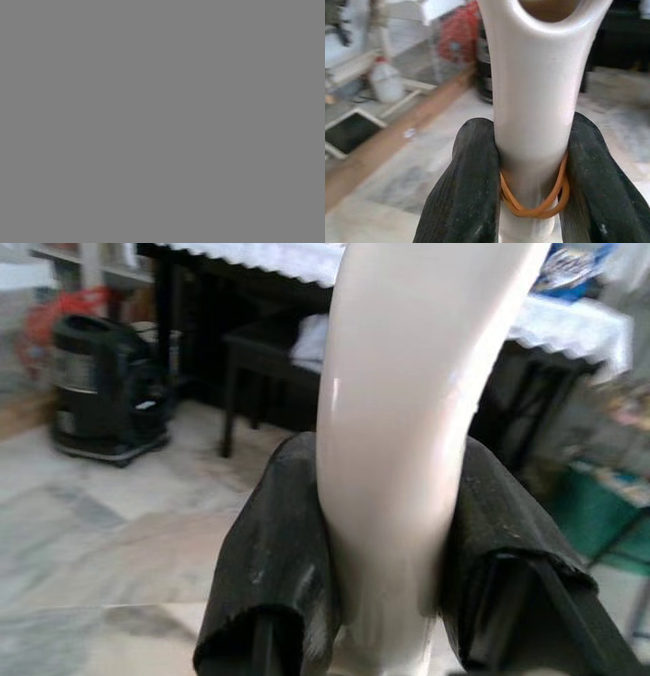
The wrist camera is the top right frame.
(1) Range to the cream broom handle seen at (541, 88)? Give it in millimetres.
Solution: Around 61 mm.
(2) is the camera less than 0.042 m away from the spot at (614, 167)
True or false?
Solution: False
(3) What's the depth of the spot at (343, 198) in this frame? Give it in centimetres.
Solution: Close to 106.0 cm.
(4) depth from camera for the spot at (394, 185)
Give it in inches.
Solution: I'd say 42.7 in.
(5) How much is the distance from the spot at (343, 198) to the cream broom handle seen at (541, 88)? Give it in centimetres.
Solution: Approximately 116.6 cm.
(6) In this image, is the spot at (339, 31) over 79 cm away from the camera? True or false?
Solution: True
